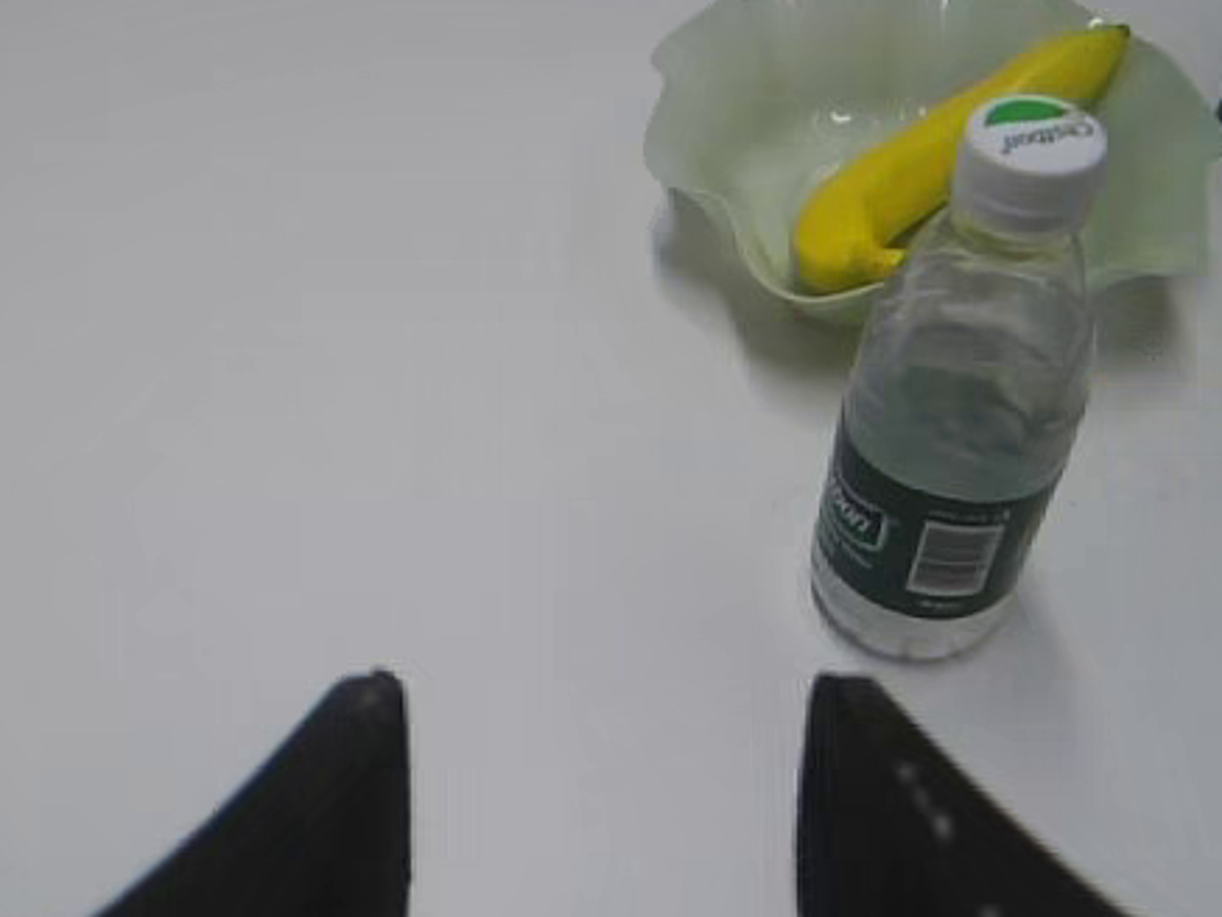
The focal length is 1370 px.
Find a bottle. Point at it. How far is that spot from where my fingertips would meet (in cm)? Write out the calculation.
Where the fingertips would meet: at (602, 812), depth: about 12.0 cm
Bottle: at (966, 401), depth: about 33.4 cm
Ahead = object depth - fingertip depth = 33.4 - 12.0 = 21.4 cm
Right of the fingertips: about 9.3 cm
Down from the fingertips: about -3.7 cm
Total distance = sqrt(ahead^2 + right^2 + down^2) = sqrt(21.4^2 + 9.3^2 + (-3.7)^2) = 23.6 cm
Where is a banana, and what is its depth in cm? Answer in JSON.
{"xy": [854, 219], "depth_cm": 47.7}
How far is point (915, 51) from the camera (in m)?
0.573
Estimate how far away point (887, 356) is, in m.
0.341
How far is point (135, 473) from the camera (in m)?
0.451
